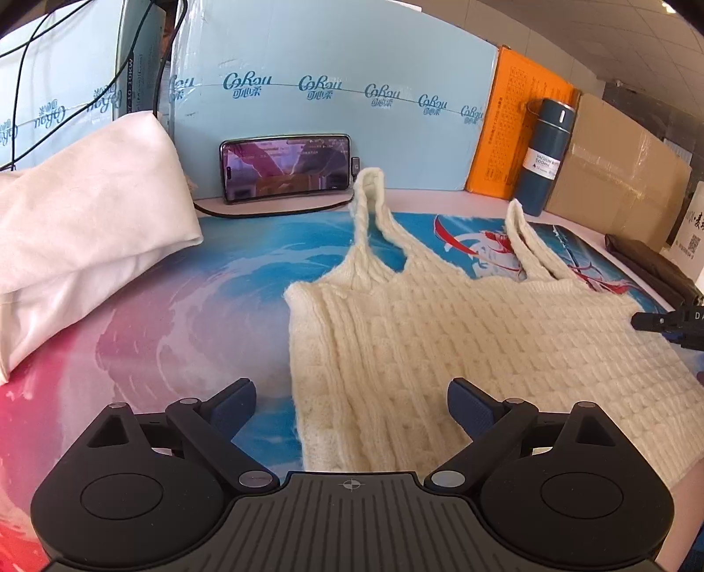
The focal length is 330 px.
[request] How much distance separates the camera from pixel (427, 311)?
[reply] That's 213 mm.
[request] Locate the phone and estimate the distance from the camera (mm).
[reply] (286, 167), 361 mm
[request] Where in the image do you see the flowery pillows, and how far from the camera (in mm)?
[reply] I can't tell, because I don't see any flowery pillows.
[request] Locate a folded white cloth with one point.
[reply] (84, 220)
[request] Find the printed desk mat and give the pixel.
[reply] (185, 317)
